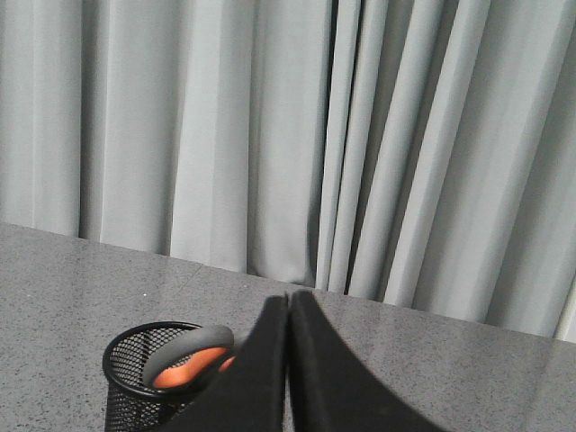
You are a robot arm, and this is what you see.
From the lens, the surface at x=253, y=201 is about 72.3 centimeters away.
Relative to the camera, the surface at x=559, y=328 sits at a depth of 71.1 centimeters.
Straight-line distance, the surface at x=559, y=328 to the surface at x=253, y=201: 53.2 centimeters.
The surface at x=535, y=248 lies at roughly 70.7 centimeters from the camera.
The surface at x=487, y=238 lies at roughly 68.7 centimeters from the camera.
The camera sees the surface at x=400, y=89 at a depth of 66.2 centimeters.
